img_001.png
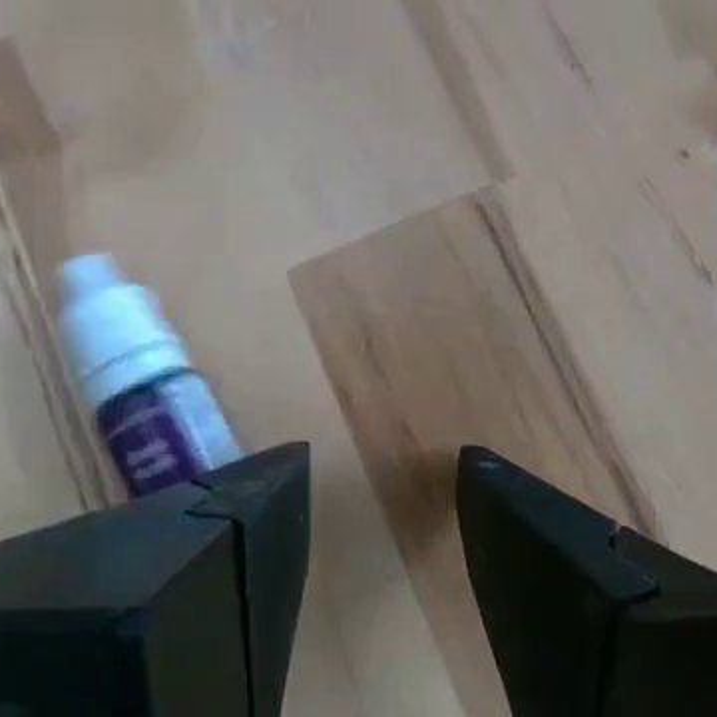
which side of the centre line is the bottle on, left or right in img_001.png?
left

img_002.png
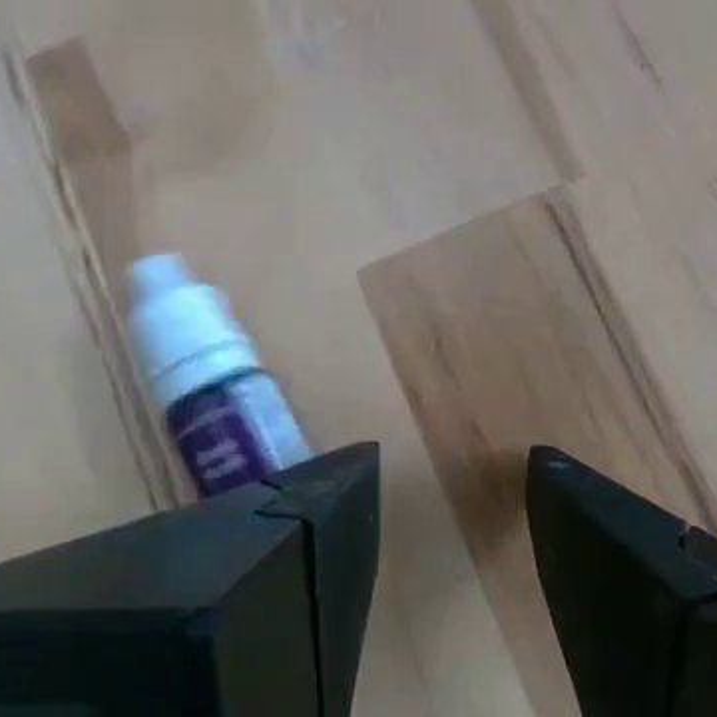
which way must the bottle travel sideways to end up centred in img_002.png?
right

